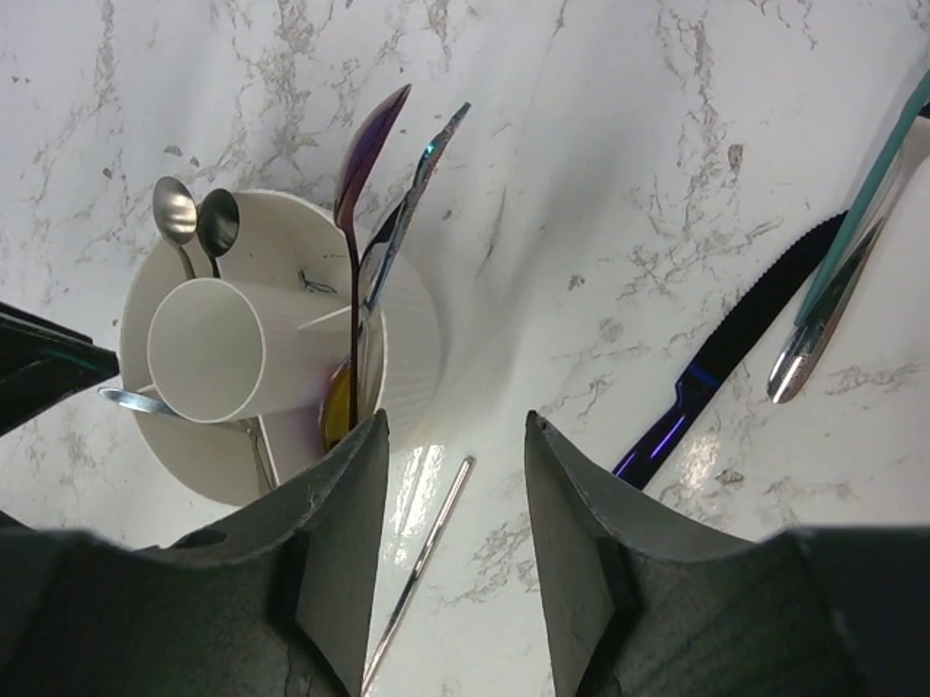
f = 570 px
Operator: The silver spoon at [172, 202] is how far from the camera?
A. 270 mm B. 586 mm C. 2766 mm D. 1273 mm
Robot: A.
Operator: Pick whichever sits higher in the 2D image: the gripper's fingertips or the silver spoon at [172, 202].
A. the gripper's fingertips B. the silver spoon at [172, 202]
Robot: B.
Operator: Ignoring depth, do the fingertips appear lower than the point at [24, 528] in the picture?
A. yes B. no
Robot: B.
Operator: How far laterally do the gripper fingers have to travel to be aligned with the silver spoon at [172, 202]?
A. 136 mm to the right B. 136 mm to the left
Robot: B.
